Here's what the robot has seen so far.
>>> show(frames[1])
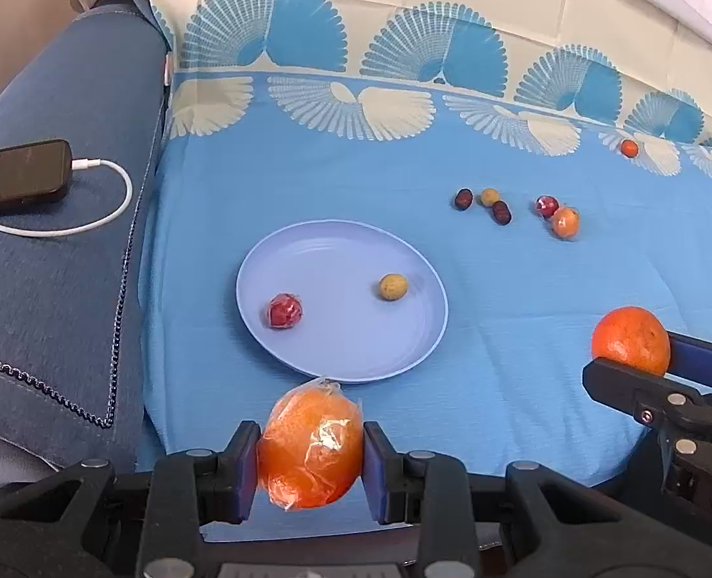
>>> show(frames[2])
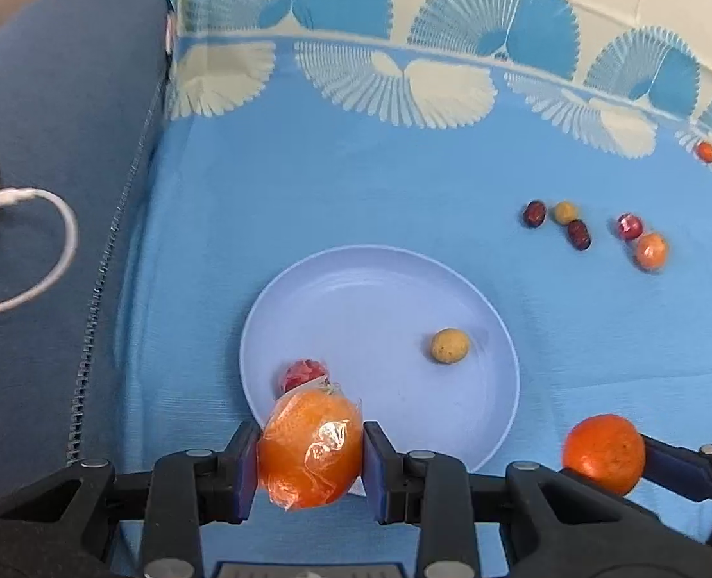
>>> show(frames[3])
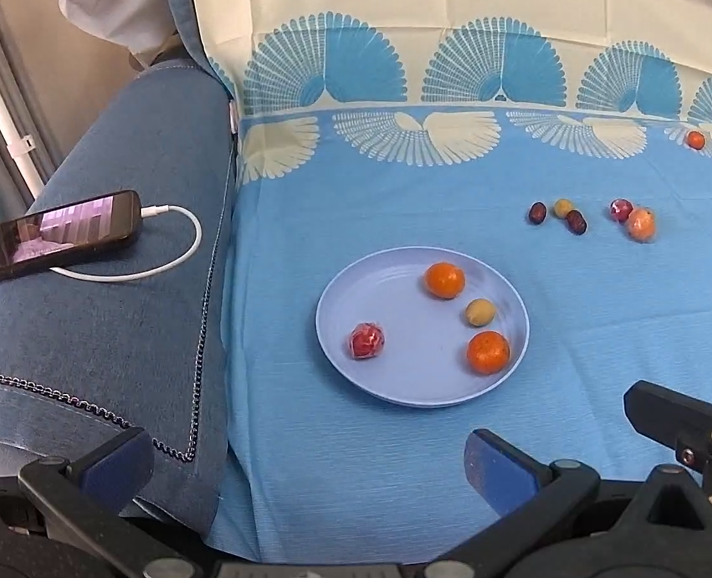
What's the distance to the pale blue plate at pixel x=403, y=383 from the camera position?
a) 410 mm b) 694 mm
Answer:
a)
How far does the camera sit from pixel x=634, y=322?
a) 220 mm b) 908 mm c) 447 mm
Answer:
c)
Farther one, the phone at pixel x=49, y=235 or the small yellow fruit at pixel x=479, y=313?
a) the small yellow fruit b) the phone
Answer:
a)
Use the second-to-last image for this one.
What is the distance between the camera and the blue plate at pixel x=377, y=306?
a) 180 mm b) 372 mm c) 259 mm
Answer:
b)
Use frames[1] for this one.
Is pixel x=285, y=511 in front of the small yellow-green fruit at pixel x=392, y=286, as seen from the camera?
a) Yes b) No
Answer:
a)
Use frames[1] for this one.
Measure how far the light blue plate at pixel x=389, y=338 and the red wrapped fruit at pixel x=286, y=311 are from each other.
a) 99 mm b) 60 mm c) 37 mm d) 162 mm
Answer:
a)
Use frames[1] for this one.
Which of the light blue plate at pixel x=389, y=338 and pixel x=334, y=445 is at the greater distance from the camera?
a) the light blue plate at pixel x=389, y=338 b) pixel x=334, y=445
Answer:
a)
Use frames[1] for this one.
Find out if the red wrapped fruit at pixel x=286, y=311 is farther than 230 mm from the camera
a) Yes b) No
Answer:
a)
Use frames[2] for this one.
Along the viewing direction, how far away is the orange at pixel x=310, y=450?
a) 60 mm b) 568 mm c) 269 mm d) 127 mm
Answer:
d)
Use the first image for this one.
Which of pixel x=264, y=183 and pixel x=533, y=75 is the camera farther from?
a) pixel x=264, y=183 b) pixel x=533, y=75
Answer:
b)
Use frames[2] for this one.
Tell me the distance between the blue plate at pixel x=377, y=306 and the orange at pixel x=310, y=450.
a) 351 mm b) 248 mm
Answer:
b)
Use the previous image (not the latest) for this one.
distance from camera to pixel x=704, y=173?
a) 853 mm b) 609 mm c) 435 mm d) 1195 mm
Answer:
b)
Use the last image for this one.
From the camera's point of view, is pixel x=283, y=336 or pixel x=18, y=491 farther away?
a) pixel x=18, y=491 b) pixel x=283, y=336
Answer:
b)
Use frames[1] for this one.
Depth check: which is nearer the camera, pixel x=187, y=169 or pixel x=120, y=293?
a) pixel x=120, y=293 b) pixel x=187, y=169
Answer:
a)
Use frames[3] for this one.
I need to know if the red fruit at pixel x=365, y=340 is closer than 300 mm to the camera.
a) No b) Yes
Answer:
a)
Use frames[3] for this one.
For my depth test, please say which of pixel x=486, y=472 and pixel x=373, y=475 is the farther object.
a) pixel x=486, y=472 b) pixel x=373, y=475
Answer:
b)
